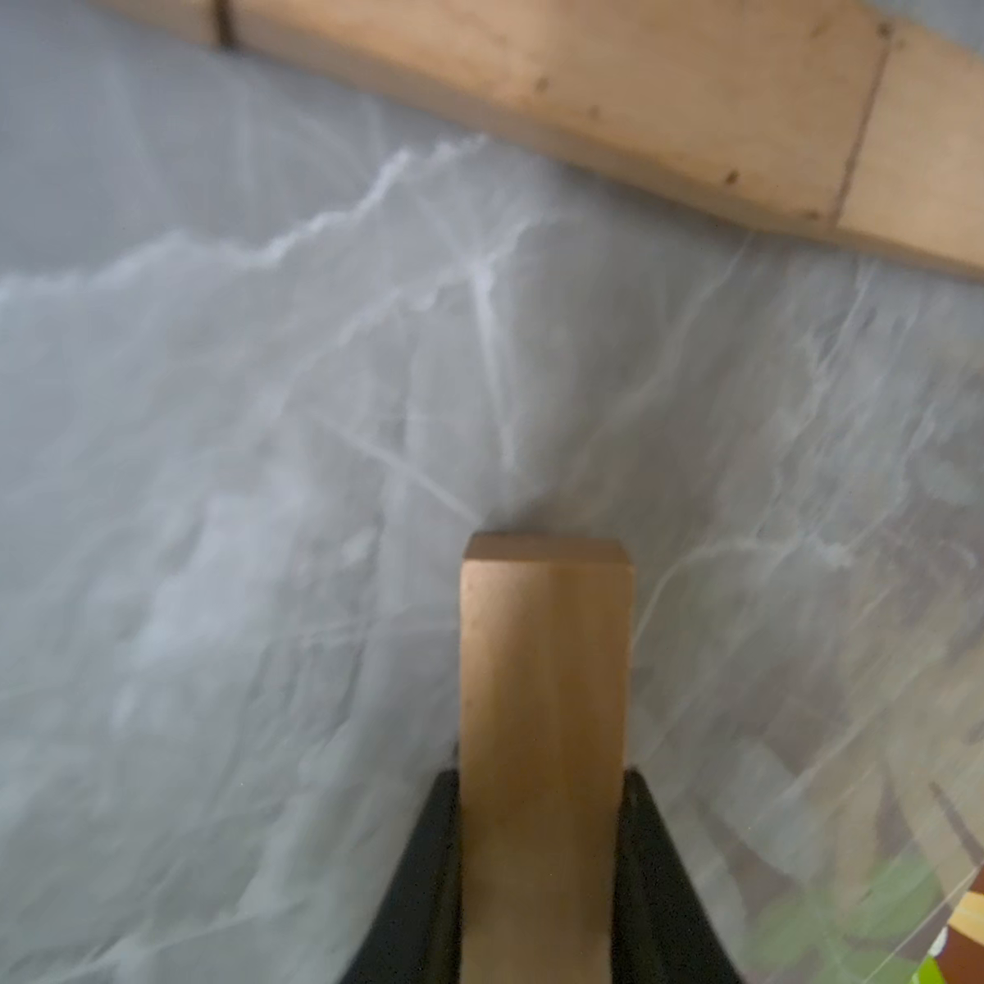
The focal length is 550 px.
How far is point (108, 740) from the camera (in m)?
0.08
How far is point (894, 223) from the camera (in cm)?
8.3
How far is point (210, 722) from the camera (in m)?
0.08
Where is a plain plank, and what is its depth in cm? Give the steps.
Pixel: (547, 592)
Edges: (459, 759), (623, 760)
Apparent size = √((623 − 459)² + (760 − 759)²) = 164 px
Real size ≈ 2.4 cm
Depth = focal length × real size / apparent size = 550 × 2.4 / 164 = 8.0 cm
